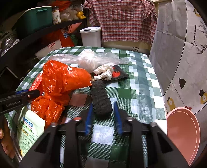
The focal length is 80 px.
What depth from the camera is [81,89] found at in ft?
0.560

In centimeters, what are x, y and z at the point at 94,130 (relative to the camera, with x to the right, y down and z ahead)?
(-1.4, 7.4, 11.3)

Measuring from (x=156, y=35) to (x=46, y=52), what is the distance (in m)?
1.005

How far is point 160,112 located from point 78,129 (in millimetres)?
155

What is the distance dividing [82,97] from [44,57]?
0.340 metres

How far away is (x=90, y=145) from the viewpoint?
0.311 ft

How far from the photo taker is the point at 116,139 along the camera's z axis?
10.2 centimetres

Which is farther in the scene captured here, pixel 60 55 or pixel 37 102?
pixel 60 55

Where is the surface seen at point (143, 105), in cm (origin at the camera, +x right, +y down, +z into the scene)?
(7.9, 4.0, 13.9)

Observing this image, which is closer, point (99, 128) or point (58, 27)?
point (99, 128)

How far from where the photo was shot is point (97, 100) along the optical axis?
116mm

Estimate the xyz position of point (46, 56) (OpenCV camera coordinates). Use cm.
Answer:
(-28.2, -14.0, 30.6)

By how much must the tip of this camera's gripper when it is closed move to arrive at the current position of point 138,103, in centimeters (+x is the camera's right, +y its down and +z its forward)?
(6.8, 0.1, 1.3)

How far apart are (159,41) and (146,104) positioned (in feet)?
2.495

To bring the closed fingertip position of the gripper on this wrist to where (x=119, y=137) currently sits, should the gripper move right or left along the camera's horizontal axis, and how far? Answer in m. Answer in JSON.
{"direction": "right", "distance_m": 0.025}

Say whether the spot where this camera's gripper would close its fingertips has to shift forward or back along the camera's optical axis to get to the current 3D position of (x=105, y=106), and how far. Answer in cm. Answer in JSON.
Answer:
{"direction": "back", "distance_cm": 1.9}

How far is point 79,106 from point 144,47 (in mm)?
1098

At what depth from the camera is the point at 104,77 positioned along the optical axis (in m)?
0.172

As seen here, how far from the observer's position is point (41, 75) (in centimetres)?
17.5

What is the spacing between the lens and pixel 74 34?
29.05 inches

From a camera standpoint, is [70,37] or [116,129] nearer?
[116,129]

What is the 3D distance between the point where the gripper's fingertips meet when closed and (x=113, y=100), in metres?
0.028

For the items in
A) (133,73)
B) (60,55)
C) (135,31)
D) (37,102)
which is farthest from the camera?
(135,31)

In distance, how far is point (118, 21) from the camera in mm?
666

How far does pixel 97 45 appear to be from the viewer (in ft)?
2.562

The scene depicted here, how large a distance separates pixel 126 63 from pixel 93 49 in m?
0.165

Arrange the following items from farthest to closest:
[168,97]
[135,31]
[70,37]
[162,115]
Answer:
1. [135,31]
2. [70,37]
3. [168,97]
4. [162,115]
